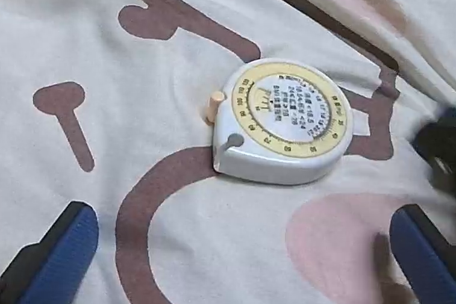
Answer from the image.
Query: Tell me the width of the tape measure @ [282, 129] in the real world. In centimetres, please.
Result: The tape measure @ [282, 129] is roughly 5.4 cm across.
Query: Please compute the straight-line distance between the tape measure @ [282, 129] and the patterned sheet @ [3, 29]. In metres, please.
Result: Between the tape measure @ [282, 129] and the patterned sheet @ [3, 29], the distance is 0.126 m.
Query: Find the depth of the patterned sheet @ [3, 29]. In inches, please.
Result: The camera sees the patterned sheet @ [3, 29] at a depth of 5.4 in.
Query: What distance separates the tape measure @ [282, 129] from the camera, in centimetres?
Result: From where the picture was taken, the tape measure @ [282, 129] is about 12.9 cm away.
